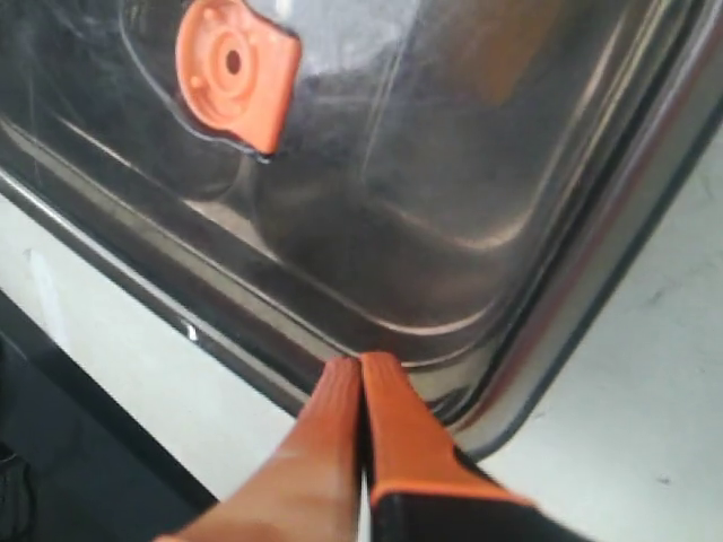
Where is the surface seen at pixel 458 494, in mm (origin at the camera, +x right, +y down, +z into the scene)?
(12, 30, 68)

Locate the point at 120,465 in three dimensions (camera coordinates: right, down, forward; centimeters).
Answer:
(-15.2, 14.0, 35.7)

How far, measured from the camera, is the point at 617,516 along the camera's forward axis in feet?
0.591

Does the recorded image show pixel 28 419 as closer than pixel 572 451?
No

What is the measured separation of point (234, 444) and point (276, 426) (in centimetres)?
3.5

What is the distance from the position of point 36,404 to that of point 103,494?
2.97 inches

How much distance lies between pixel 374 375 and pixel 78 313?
281 mm

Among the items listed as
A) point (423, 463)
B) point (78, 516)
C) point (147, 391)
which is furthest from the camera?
point (78, 516)

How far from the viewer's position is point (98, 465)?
36.6cm

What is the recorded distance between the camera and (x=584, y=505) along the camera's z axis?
0.609ft

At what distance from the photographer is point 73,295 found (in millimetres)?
328

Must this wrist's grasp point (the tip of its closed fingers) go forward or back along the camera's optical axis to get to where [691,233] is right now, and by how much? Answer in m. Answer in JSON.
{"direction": "forward", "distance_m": 0.031}

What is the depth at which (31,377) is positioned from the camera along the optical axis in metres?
0.345

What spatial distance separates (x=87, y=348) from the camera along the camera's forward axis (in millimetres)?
333

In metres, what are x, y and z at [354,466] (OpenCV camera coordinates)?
(-0.001, 0.032, 0.080)

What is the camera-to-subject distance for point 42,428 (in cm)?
36.5

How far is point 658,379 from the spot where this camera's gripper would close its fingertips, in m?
0.096

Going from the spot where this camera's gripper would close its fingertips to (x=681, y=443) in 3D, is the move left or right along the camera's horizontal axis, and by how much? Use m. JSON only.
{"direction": "right", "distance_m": 0.093}

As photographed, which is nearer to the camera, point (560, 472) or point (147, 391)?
point (560, 472)

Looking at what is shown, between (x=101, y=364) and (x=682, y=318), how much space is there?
0.301m

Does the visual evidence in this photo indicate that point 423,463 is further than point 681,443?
No

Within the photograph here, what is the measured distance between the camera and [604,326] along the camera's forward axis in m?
0.169

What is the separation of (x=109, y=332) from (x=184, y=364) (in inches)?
2.43

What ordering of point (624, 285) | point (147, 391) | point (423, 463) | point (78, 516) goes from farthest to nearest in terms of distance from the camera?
point (78, 516) > point (147, 391) > point (624, 285) > point (423, 463)

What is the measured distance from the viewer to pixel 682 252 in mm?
153

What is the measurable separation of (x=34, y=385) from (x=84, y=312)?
2.62 inches

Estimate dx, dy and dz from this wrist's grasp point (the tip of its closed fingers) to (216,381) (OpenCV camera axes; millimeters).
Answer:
(-72, 33, 156)
